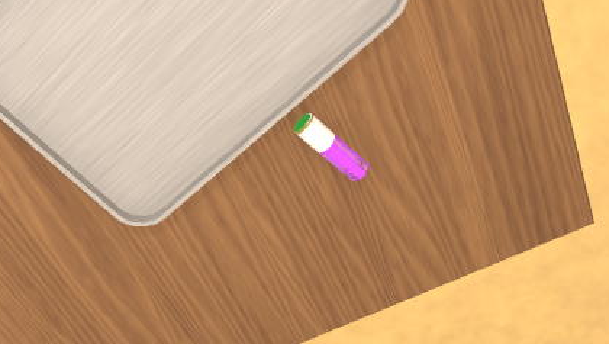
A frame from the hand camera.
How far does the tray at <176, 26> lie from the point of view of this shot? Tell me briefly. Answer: The camera is 355mm from the tray at <176, 26>.
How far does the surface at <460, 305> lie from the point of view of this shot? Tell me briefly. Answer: The camera is 1649mm from the surface at <460, 305>.
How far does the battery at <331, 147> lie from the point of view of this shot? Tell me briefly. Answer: The camera is 389mm from the battery at <331, 147>.
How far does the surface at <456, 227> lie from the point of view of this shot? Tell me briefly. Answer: The camera is 444mm from the surface at <456, 227>.
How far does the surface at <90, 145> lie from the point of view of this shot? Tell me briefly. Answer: The camera is 373mm from the surface at <90, 145>.
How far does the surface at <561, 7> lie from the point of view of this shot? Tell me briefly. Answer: The camera is 1376mm from the surface at <561, 7>.
